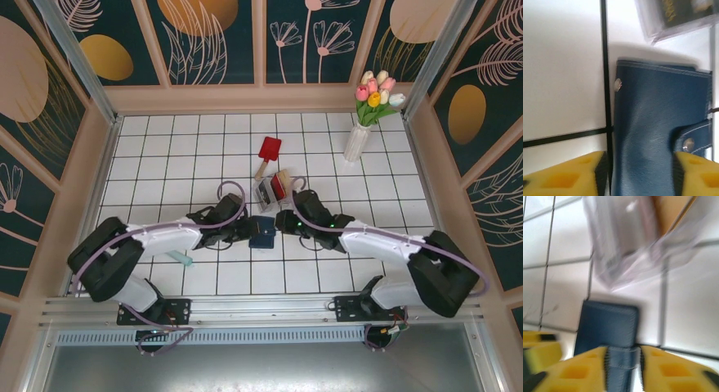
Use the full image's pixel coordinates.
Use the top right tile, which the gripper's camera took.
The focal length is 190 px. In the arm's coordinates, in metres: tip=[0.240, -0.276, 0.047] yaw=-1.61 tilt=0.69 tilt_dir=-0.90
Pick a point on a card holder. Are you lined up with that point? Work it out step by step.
Card holder: pixel (652, 118)
Where the gripper would land if lowered vertically: (621, 148)
Error right in the image ≈ 0.018 m
Error up in the image ≈ 0.017 m
Image right, in the arm's axes = (cos(yaw), sin(yaw)) = (cos(-1.61), sin(-1.61)) = (-0.039, -0.999)
Image up, in the arm's axes = (-sin(yaw), cos(yaw)) = (0.999, -0.039)
Move = error right × image right + error up × image up = 0.018 × (-0.039, -0.999) + 0.017 × (0.999, -0.039) = (0.016, -0.019) m
New position = tip + move = (0.240, -0.276) + (0.016, -0.019) = (0.256, -0.295) m
Distance to move = √(0.016² + (-0.019)²) = 0.025 m
Lined up (within 0.02 m)? 0.025 ≥ 0.02, so no
